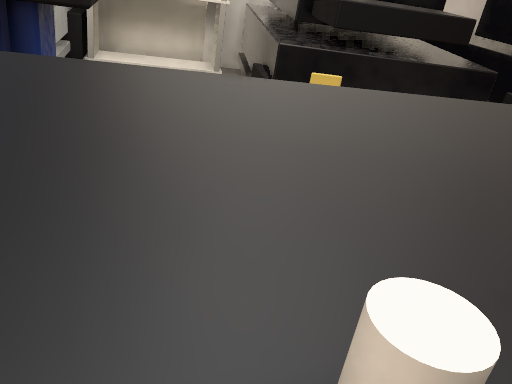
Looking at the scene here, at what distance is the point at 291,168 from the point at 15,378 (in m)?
0.222

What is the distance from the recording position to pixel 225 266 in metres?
0.214

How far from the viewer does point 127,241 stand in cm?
22.0

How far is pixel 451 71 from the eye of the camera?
2.566 metres

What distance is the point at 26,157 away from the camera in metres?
0.282

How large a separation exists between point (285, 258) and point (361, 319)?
0.099 meters

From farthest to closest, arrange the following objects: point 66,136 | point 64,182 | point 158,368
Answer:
point 66,136
point 64,182
point 158,368

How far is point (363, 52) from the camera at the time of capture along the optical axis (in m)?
2.523

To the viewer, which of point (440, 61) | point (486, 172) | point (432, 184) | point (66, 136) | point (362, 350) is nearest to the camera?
point (362, 350)

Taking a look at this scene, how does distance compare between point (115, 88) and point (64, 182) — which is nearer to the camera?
point (64, 182)

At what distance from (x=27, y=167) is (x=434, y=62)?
268.6 centimetres

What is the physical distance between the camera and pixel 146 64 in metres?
3.855

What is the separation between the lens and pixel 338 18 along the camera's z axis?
2.457 metres

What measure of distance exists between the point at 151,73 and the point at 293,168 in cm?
25.3

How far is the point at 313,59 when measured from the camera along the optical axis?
2449 mm

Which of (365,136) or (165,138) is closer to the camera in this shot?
(165,138)

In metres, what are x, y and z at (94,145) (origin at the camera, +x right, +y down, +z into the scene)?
(-0.112, -0.032, 0.312)

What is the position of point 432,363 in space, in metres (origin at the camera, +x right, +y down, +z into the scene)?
(0.043, 0.042, 0.110)

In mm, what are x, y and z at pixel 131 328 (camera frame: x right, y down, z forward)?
(-47, 52, 171)

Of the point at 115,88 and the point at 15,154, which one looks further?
the point at 115,88

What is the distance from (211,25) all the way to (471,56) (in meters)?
2.281

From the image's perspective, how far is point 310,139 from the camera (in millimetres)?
388

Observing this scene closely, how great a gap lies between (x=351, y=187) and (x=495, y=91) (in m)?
3.880
